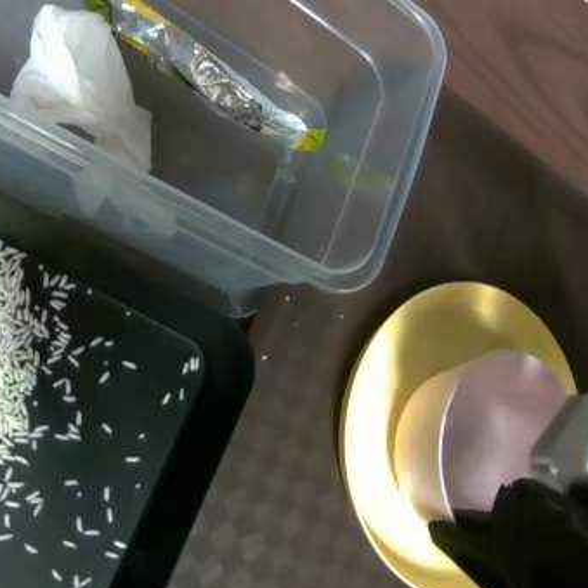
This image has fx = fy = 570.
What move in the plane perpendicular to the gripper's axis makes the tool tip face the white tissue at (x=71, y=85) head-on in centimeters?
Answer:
Translate 7.3cm left and 5.4cm up.
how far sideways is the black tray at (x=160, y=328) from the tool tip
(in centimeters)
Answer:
My estimate is 3.8cm left.
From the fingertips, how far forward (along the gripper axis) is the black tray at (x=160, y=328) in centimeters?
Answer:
Close to 18.0cm.
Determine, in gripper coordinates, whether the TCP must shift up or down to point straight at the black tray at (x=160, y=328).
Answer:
You'd move down.
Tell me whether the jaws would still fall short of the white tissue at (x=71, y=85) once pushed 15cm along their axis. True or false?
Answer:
True.
